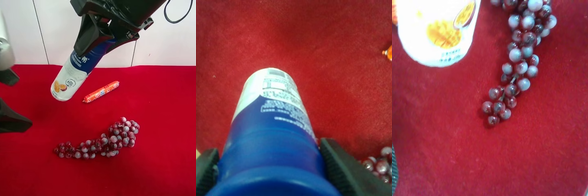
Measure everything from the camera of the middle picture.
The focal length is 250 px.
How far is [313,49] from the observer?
1.445 ft

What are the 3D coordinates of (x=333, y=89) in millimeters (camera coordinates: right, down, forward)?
(66, -15, 423)

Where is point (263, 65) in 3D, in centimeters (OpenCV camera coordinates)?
(-5.7, -6.1, 46.6)

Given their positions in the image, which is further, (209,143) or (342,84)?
(209,143)

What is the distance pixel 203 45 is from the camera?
509 mm

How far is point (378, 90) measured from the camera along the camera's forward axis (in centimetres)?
40.1

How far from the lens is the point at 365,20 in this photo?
41.9cm

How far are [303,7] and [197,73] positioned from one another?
0.25m

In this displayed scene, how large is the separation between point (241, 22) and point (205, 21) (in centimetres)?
8.2

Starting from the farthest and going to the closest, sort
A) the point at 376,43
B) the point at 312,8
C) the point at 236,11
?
the point at 236,11, the point at 312,8, the point at 376,43

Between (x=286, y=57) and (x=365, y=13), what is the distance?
15.0 centimetres

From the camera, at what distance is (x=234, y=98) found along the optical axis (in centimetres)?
47.7

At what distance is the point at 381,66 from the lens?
40.3 centimetres

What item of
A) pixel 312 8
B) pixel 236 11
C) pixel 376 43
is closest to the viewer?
pixel 376 43

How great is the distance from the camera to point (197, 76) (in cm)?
50.6

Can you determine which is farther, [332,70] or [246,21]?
[246,21]

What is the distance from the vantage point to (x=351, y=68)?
0.42 meters

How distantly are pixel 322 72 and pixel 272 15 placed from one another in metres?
0.15

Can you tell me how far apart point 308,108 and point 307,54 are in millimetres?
95

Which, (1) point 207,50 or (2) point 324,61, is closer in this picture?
(2) point 324,61

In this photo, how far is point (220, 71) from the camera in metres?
0.49

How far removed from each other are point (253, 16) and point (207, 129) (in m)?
0.23

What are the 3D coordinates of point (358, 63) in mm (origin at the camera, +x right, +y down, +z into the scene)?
(106, -56, 414)
